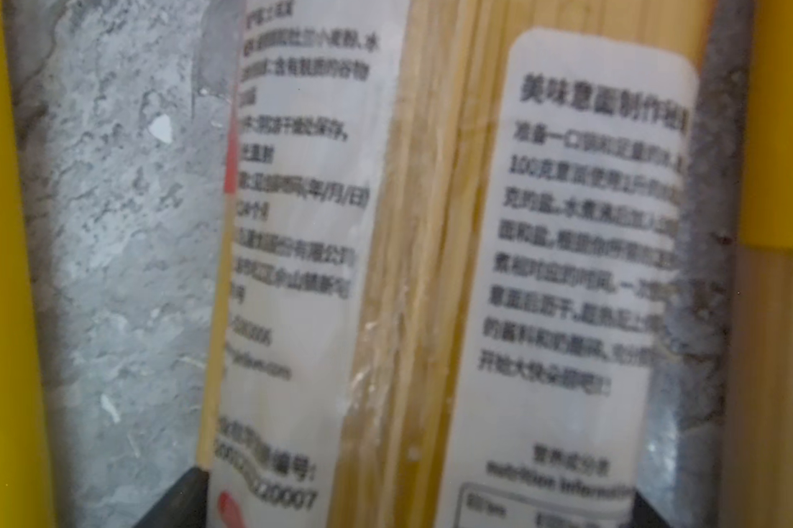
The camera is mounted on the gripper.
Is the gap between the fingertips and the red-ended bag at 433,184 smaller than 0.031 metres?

No.

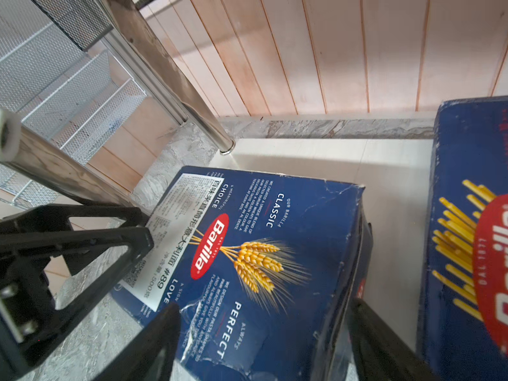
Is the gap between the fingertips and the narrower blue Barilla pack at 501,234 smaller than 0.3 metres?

Yes.

